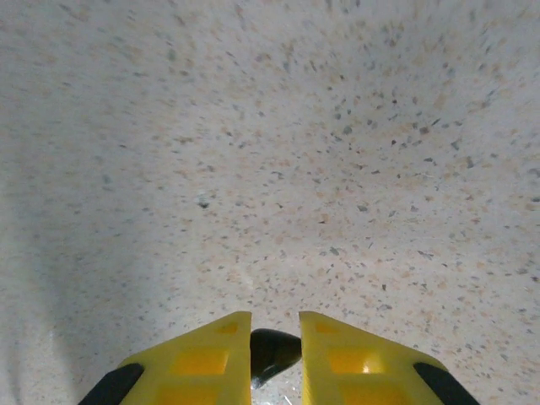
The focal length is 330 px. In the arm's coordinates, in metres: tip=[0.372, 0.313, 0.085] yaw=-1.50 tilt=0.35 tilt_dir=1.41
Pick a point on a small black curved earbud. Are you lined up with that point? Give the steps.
Small black curved earbud: pixel (272, 353)
Where the gripper would land: (326, 224)
Error right in the picture ≈ 0.000 m
Error up in the picture ≈ -0.007 m
Picture right, in the arm's axes = (cos(yaw), sin(yaw)) = (cos(-1.50), sin(-1.50)) = (0.071, -0.997)
Picture up, in the arm's axes = (-sin(yaw), cos(yaw)) = (0.997, 0.071)
Move = error right × picture right + error up × picture up = 0.000 × (0.071, -0.997) + (-0.007) × (0.997, 0.071) = (-0.007, 0.000) m
Goal = tip + move = (0.372, 0.313) + (-0.007, 0.000) = (0.365, 0.313) m
Length of the move = √((-0.007)² + 0.000²) = 0.007 m
Lined up (within 0.02 m)? 0.007 < 0.02, so yes
